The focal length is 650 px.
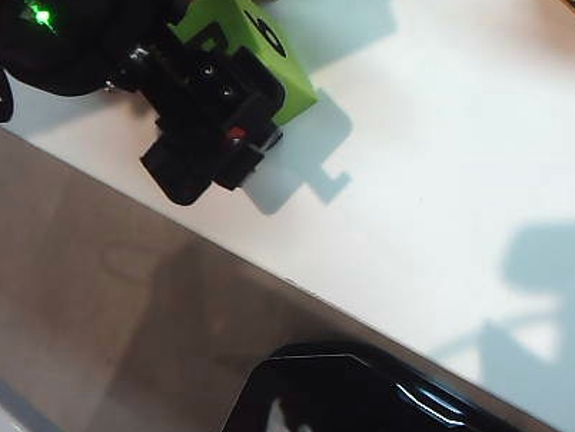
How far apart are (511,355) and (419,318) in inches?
1.59

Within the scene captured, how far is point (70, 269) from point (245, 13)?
1.270 meters

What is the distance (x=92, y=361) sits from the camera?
1393mm

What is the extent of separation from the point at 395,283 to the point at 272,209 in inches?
2.88

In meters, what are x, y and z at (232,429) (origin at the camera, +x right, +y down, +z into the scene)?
(-0.089, 0.352, 1.101)

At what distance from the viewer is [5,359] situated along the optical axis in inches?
59.44

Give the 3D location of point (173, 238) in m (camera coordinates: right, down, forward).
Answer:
(-0.227, 0.044, 1.344)

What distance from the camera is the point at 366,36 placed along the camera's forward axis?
30.9 centimetres

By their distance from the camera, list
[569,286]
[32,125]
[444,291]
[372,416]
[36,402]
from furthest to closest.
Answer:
[36,402] > [372,416] > [32,125] > [444,291] > [569,286]

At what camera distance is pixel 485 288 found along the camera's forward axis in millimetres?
264

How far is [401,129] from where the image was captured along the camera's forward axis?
0.293 meters

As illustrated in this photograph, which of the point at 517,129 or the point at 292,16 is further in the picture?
the point at 292,16

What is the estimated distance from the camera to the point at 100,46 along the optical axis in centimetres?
22.2

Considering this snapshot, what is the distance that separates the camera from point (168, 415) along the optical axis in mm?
1286

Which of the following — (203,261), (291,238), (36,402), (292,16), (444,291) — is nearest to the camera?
(444,291)

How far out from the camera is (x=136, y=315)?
1358 mm

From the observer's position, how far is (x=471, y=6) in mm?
286

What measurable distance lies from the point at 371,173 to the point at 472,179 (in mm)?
48

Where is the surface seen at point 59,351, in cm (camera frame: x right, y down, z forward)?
(-47.6, 28.3, 144.0)

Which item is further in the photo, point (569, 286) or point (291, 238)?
point (291, 238)

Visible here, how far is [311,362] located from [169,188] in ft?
2.811

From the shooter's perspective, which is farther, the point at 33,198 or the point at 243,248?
the point at 33,198

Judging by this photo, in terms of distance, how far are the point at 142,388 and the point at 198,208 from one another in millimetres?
1067
